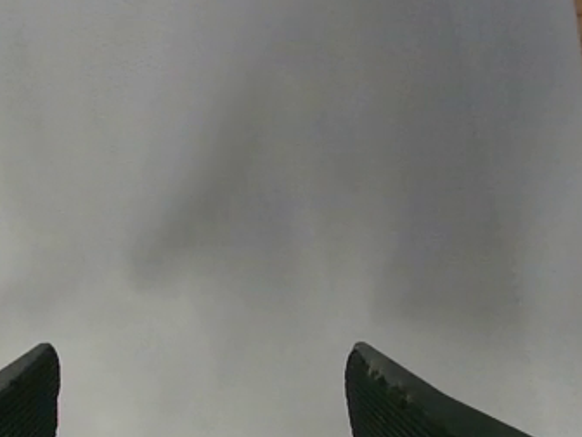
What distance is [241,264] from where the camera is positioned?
0.545 ft

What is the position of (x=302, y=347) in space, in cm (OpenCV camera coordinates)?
(0.3, 3.3, 17.1)

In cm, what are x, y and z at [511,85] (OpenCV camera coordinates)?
(4.3, -2.6, 13.9)

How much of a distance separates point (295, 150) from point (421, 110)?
0.03 metres

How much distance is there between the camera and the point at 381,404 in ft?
0.41

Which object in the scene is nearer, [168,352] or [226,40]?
[226,40]

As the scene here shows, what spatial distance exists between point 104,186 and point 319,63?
6.1cm

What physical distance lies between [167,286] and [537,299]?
0.09 metres

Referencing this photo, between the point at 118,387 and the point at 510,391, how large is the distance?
10.6 cm

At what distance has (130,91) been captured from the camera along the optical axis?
15.5cm

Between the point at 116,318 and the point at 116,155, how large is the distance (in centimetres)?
4.7

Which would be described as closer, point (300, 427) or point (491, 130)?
point (491, 130)

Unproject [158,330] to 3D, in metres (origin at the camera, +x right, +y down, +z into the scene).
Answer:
(-0.036, 0.030, 0.179)

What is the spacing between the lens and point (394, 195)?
5.98 inches

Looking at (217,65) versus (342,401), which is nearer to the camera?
(217,65)

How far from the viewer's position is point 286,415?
0.18 meters

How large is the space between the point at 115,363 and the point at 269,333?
0.05 meters

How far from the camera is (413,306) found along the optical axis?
0.528ft

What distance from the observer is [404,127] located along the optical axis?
14.6 cm

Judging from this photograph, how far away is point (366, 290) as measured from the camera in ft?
0.53

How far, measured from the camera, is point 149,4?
0.483ft
